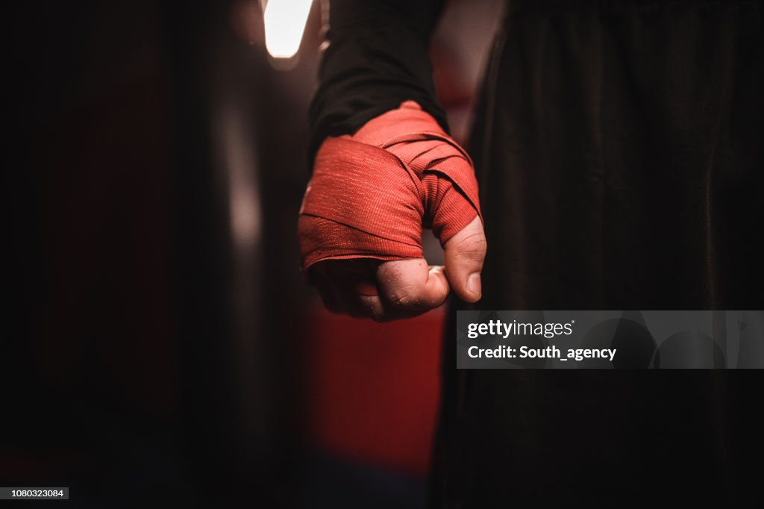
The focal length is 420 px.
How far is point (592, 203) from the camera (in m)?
0.308
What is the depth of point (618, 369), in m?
0.306
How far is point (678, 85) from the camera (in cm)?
29.1
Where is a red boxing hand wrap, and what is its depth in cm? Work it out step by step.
Location: (386, 189)
Edge pixels: (300, 233), (464, 151)
Apparent size = √((464 - 300)² + (233 - 151)²) = 183 px
True size ≈ 11.0 cm
Depth = focal length · true size / apparent size = 420 · 11.0 / 183 = 25.2 cm
